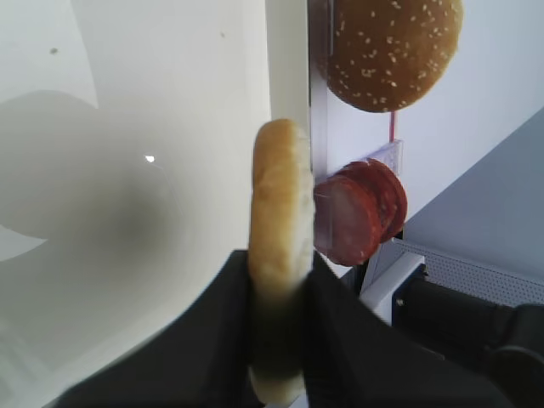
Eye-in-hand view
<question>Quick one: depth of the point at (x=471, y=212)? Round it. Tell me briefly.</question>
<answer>The camera sees the point at (x=471, y=212) at a depth of 1.53 meters.</answer>
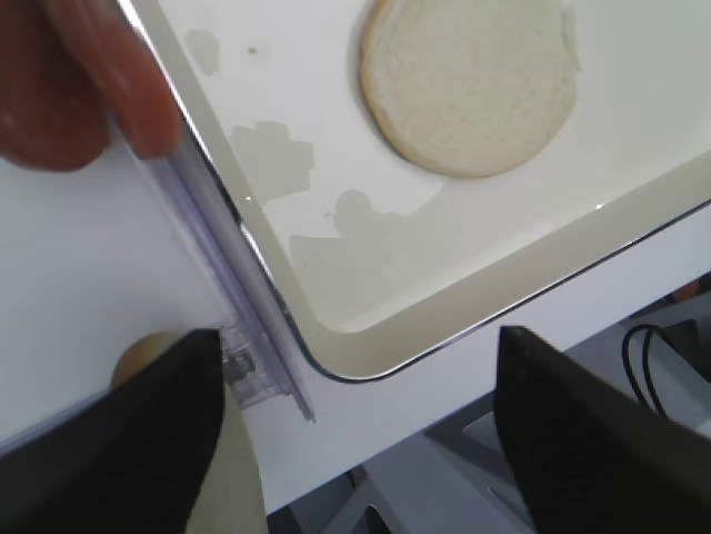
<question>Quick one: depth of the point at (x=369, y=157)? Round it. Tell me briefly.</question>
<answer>The camera sees the point at (x=369, y=157) at a depth of 0.22 meters.</answer>
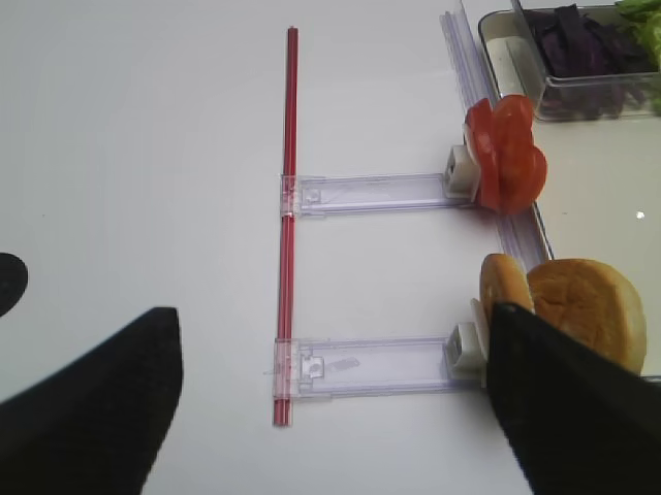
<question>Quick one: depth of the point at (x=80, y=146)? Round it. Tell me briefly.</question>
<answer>The camera sees the point at (x=80, y=146) at a depth of 0.45 meters.</answer>
